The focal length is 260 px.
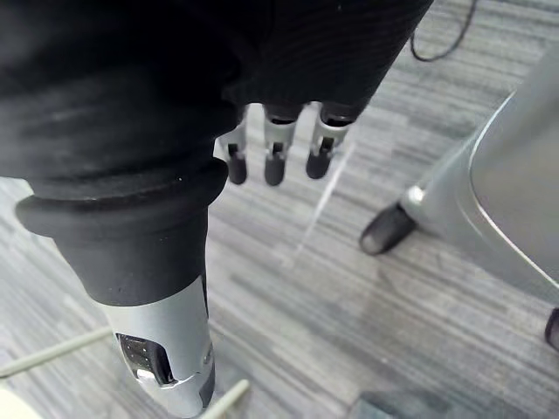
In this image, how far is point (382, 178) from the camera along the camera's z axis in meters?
0.570

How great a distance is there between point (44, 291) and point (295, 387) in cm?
103.5

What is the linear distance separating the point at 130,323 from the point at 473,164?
209 mm

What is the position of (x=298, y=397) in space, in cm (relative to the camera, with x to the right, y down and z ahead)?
(6.2, 42.4, 62.7)

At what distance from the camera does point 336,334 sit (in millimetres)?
596

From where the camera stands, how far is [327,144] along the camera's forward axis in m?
0.156

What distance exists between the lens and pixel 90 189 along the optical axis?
0.048 meters

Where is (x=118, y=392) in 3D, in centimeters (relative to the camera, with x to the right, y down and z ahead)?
(-50.2, 56.8, 86.1)

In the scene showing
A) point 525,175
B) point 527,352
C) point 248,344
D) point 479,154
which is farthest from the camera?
point 248,344

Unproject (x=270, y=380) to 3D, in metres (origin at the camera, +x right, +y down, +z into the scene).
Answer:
(-0.004, 0.399, 0.654)

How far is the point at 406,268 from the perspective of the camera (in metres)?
0.547

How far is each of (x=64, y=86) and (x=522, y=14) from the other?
0.767 m

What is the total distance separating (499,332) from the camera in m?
0.488

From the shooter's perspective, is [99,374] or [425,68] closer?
[425,68]

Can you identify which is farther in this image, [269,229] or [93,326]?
[93,326]

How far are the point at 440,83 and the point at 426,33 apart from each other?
0.115 metres

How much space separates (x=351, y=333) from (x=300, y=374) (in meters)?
0.165

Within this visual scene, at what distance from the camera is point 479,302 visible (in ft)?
1.642

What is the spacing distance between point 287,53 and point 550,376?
0.710 m

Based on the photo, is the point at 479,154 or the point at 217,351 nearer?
the point at 479,154

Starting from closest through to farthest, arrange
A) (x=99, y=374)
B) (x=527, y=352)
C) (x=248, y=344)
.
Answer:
(x=527, y=352) < (x=248, y=344) < (x=99, y=374)

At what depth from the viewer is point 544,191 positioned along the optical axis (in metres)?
0.137

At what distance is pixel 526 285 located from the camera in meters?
0.212
